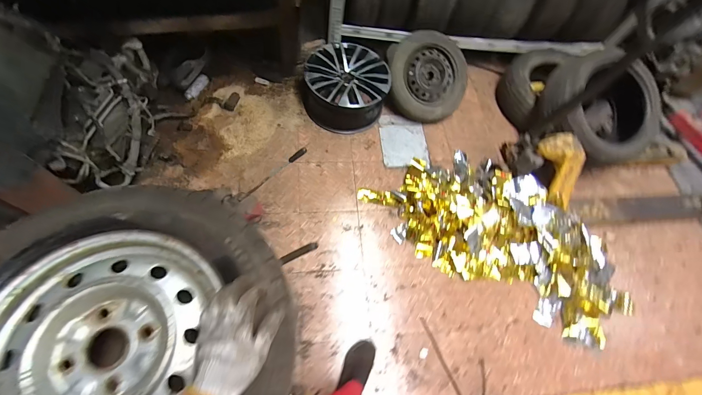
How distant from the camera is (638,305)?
1.442 m

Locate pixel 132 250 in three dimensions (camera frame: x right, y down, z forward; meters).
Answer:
(-0.387, 0.094, 0.545)

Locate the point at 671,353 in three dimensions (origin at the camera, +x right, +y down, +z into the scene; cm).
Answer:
(140.9, 68.4, 135.1)

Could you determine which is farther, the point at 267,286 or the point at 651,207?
the point at 651,207

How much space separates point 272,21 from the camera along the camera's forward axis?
4.924 feet

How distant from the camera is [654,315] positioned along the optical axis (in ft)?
4.644

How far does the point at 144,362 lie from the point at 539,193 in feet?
5.116

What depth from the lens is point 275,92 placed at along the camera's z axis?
5.419 feet

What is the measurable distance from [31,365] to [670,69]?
2.271 meters

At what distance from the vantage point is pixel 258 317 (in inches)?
19.29

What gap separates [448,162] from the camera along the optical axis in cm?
168.3

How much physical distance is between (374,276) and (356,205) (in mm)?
352

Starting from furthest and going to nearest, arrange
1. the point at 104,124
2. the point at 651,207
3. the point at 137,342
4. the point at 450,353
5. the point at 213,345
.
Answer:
the point at 651,207 > the point at 450,353 > the point at 104,124 > the point at 137,342 > the point at 213,345

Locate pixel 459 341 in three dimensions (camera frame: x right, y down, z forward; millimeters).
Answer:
(474, 629, 1344)

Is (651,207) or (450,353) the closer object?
(450,353)

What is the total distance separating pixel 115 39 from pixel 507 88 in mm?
1884

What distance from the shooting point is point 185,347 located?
483 millimetres

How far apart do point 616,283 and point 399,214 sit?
1079 millimetres

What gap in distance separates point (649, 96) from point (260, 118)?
1850 millimetres

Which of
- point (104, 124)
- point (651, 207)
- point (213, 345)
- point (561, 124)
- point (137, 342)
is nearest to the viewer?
point (213, 345)

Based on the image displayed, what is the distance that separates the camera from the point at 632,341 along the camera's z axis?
1377 mm

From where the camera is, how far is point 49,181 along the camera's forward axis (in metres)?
0.886

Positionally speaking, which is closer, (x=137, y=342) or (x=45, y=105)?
(x=137, y=342)
